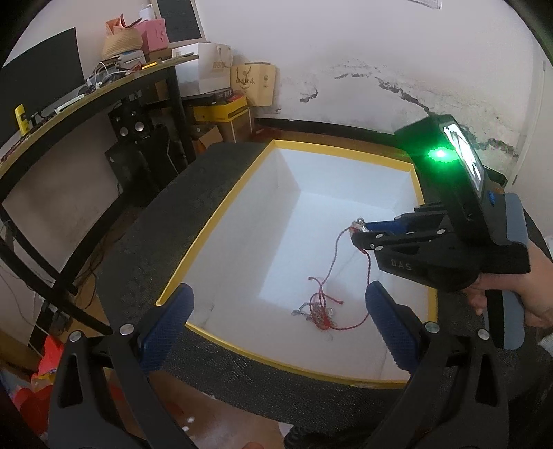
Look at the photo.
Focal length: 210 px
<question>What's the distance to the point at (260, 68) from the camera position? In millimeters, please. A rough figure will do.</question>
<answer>The depth is 1189mm.</answer>
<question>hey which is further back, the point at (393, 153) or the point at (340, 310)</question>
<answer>Looks like the point at (393, 153).</answer>
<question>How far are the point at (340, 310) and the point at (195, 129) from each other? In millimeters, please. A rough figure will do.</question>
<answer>That's roughly 1321mm.</answer>
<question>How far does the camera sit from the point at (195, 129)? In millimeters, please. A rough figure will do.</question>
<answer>Roughly 1183mm.</answer>
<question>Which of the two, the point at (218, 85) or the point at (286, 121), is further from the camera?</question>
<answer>The point at (286, 121) is further.</answer>
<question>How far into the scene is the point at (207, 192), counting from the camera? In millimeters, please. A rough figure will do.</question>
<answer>Its depth is about 431mm.</answer>
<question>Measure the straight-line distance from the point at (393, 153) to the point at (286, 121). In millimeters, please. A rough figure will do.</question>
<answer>I get 880mm.</answer>
